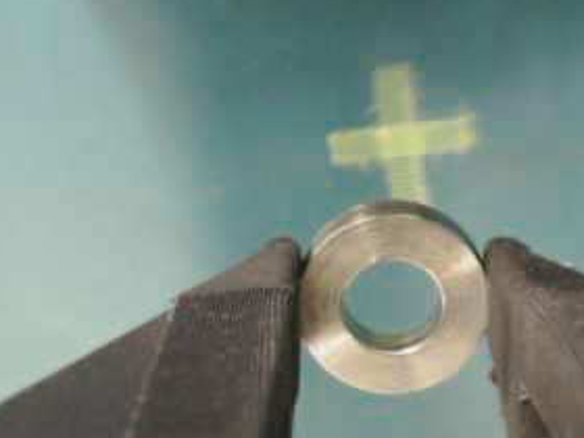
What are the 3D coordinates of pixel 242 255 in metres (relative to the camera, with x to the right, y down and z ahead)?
(-0.008, 0.006, 0.226)

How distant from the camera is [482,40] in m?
0.21

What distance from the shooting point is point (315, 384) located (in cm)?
23.4

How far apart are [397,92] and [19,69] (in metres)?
0.06

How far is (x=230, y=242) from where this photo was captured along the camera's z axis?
0.740ft

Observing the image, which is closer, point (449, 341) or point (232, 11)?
point (449, 341)

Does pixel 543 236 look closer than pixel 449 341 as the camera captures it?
No

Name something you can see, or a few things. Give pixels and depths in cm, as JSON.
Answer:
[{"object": "washer", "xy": [388, 295], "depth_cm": 22.8}]

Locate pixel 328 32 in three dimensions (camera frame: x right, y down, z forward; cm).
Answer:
(0.6, -2.9, 21.2)

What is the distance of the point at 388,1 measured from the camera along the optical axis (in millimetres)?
210

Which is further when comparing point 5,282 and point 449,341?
point 5,282

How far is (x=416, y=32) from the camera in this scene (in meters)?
0.21

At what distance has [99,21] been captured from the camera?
0.697ft

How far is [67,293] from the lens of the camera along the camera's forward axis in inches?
9.04

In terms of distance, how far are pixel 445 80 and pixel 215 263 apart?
0.05 m

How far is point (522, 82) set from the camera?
21.4 centimetres

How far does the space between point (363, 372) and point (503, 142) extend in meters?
0.06
